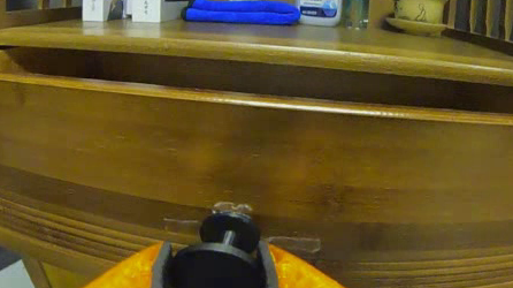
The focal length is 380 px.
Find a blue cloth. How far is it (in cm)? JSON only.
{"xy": [277, 13], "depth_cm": 44.8}
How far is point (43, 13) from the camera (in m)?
0.41
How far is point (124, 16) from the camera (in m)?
0.47
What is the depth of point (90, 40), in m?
0.30
